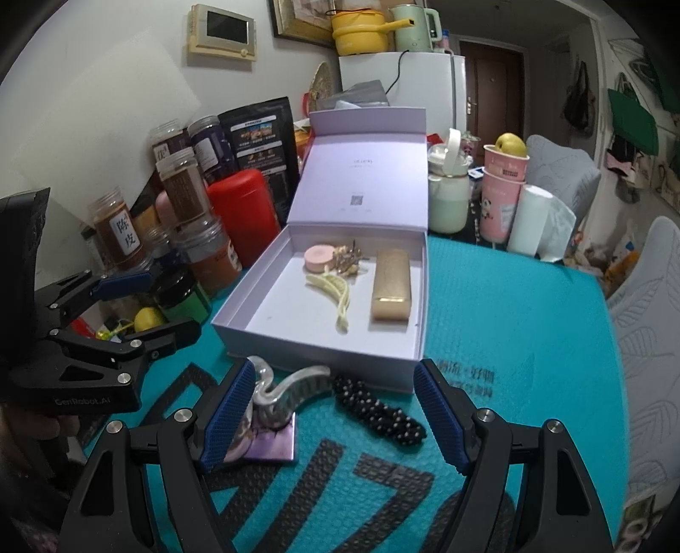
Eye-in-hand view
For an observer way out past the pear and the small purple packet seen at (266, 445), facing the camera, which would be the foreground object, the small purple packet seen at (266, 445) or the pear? The pear
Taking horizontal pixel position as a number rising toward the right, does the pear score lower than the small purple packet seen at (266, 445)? No
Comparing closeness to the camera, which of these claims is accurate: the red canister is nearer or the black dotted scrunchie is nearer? The black dotted scrunchie is nearer
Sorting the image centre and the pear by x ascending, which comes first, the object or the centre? The centre
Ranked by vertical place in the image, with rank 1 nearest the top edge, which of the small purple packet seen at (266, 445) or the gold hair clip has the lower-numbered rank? The gold hair clip
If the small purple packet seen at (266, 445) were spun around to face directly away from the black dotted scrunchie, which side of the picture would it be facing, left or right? Left
